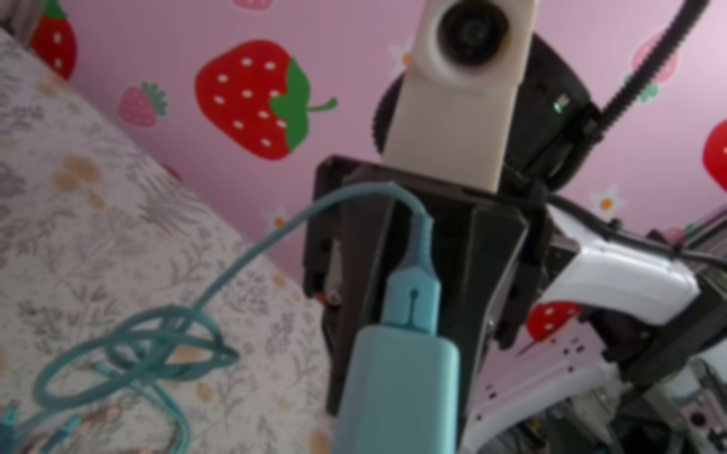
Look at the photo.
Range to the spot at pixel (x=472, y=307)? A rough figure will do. Looks like 137 mm.
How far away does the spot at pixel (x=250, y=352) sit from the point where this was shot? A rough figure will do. 556 mm.
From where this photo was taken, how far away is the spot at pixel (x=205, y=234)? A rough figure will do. Looks like 648 mm.
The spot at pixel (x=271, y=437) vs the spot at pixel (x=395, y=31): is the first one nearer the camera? Yep
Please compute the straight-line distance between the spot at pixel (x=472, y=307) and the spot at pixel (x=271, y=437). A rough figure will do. Roughly 433 mm in a straight line.
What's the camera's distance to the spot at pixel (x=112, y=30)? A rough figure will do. Roughly 667 mm from the viewpoint.
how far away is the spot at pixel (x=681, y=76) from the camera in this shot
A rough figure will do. I'd say 573 mm.
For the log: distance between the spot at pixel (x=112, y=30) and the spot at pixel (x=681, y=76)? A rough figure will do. About 819 mm, straight-line.
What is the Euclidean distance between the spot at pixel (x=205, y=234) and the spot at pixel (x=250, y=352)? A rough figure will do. I get 189 mm.
